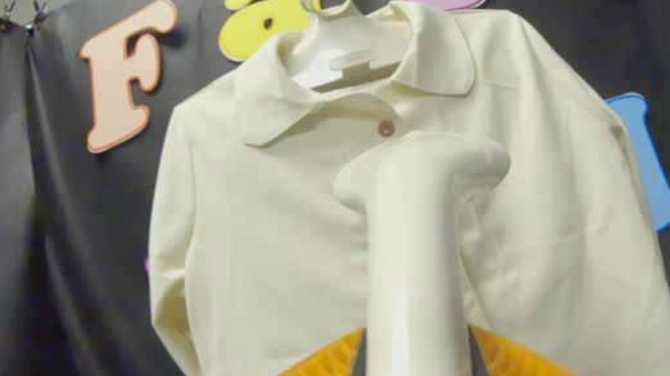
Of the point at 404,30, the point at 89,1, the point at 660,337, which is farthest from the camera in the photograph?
the point at 89,1

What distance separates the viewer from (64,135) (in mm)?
792

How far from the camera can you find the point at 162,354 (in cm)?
72.8

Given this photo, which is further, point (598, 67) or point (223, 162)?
point (598, 67)

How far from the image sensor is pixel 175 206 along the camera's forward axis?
0.37 metres

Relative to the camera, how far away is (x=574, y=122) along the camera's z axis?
327 millimetres

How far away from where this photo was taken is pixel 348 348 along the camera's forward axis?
133 mm

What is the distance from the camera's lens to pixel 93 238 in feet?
2.49

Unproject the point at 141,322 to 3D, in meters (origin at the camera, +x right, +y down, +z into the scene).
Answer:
(-0.391, 0.305, 0.737)

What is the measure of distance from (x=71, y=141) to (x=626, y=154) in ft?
3.17

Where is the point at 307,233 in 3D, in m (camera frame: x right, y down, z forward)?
(-0.023, 0.041, 0.337)

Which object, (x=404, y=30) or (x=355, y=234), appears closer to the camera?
(x=355, y=234)

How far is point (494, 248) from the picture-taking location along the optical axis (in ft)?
1.02

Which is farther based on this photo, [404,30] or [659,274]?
[404,30]

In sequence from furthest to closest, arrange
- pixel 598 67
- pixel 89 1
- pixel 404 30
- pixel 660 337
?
pixel 89 1 → pixel 598 67 → pixel 404 30 → pixel 660 337

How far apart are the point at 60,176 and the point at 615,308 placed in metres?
0.97

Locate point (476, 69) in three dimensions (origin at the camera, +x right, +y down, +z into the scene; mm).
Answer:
(129, -126, 361)

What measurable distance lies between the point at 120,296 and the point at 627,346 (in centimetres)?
82.3

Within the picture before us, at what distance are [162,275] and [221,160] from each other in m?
0.13

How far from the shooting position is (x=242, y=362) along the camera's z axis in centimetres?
31.6

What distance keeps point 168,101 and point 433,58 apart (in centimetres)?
59.3

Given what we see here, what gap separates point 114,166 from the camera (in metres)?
0.77

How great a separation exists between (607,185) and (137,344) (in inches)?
33.22
